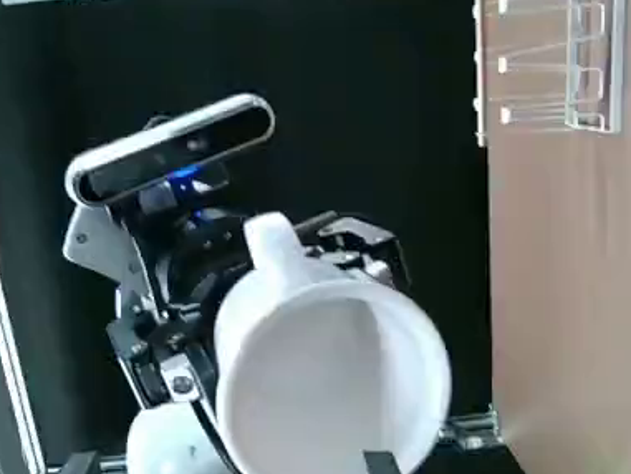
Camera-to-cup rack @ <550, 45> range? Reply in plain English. The z-distance from the camera to the cup rack @ <550, 45> is 1.09 meters.
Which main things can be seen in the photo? A mug, a robot arm with a camera, a wire rack and a brown surface
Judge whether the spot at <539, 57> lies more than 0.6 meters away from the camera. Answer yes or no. Yes
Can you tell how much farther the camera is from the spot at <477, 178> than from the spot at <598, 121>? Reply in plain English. In this image, the spot at <477, 178> is behind the spot at <598, 121> by roughly 0.48 meters.
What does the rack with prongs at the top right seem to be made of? It seems to be made of metal wire with pale tips.
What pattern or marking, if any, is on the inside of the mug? No printed pattern, just plain with a shadow
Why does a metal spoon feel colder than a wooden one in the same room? Metal conducts heat away from your hand faster than wood does.
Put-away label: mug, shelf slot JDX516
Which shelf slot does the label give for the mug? The label gives shelf slot JDX516.
